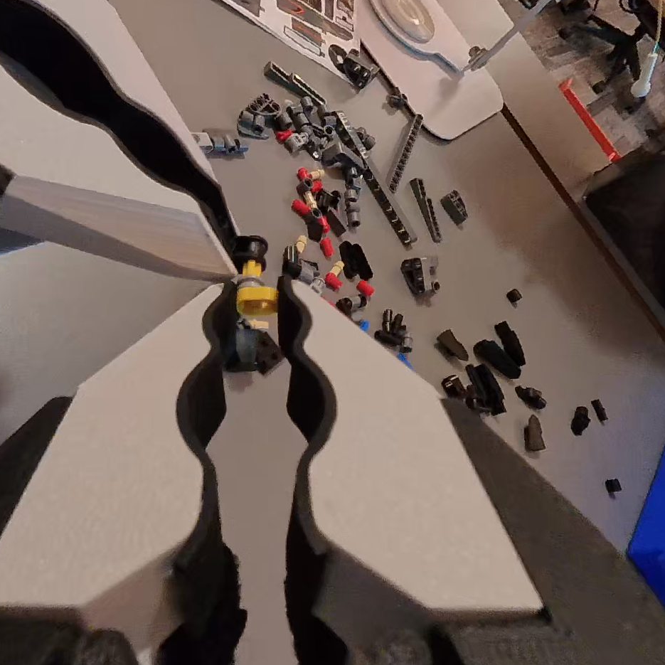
1. Does the spot at pixel [386, 326] lie beyond 700 mm of the camera? Yes or no?
No.
2. Pick the nearer of the spot at pixel [360, 398] and the black connector @ [248, 246].
The spot at pixel [360, 398].
3. the camera and the spot at pixel [183, 316] more than 50 mm apart? Yes or no?
Yes.
4. the camera and the spot at pixel [84, 74] less than 50 mm apart? Yes or no?
No.
5. How far from the camera would you say the spot at pixel [384, 513] is?
76 mm.
